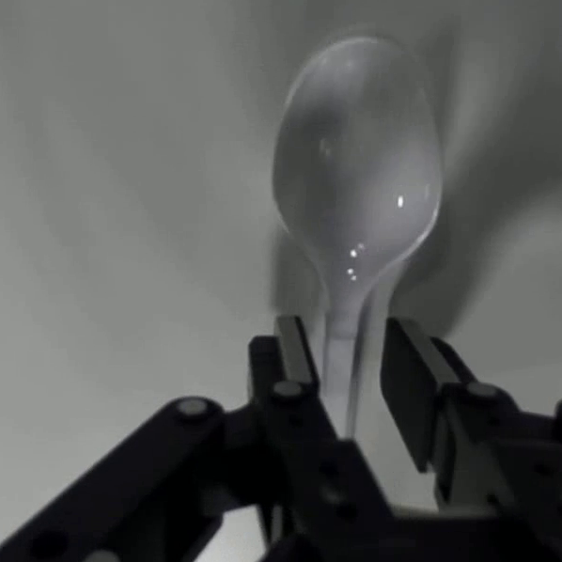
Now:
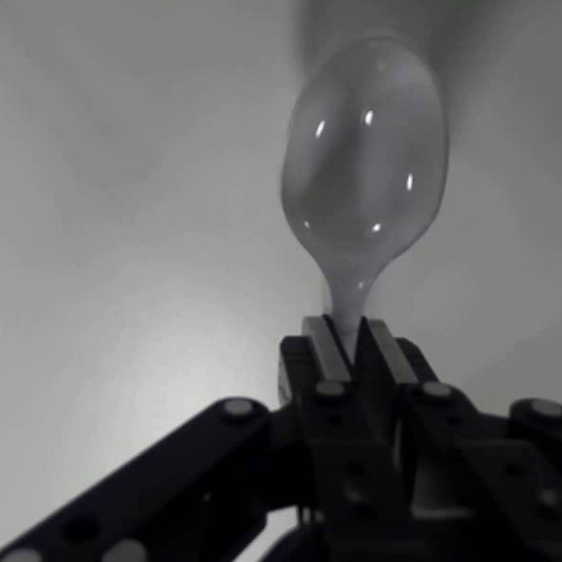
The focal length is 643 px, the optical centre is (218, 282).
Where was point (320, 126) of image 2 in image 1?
hidden
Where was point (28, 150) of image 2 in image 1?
[150, 368]
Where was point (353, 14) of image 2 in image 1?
[487, 294]
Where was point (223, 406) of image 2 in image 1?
on the gripper
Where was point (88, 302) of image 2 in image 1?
hidden
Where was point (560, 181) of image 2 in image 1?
out of view
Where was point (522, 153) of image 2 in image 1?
out of view
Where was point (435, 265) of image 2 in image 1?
hidden
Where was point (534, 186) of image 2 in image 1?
out of view
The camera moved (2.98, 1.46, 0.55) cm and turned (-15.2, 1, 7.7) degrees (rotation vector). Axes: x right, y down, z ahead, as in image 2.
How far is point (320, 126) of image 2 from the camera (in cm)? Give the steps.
In image 1: hidden, so can't triangulate
Depth ≈ 16.1 cm
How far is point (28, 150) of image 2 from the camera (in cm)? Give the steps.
In image 1: (150, 368)
Lens distortion: small
With the camera's turn undone = (150, 368) rotated by (15.2, -1, -7.7) degrees = (139, 206)
Shift in x = 139 − 28 = 111 px
Pixels from centre = 139 − 218 = -79 px
Depth = (focal length × move right − pixels from centre × move ahead) ÷ shift = (643 × 2.98 − (-79) × 0.55) ÷ 111 = (1916.14 − (-43.45)) ÷ 111 = 1959.59 ÷ 111 = 17.7 cm
